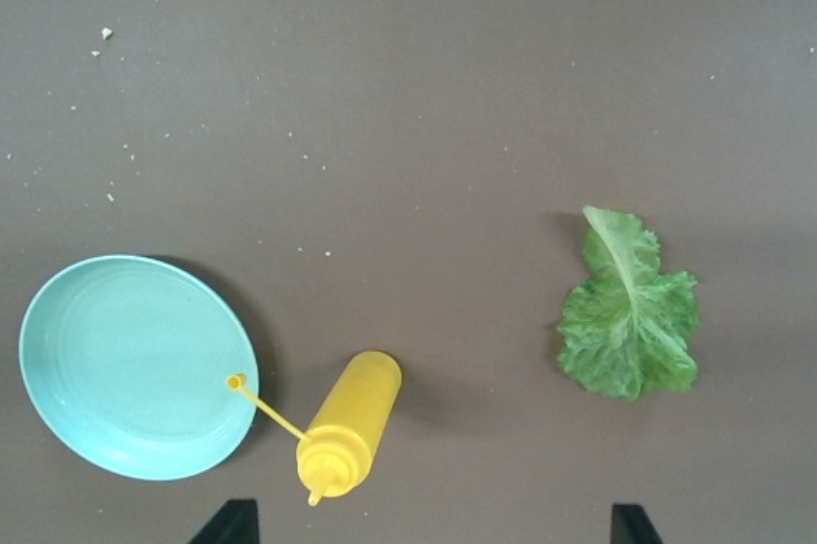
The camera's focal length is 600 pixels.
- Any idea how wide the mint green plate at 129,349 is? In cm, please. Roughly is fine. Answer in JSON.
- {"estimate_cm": 20}
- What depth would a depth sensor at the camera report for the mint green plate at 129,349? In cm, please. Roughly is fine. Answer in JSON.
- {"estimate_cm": 51}
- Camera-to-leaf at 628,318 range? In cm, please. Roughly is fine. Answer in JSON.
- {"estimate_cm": 47}
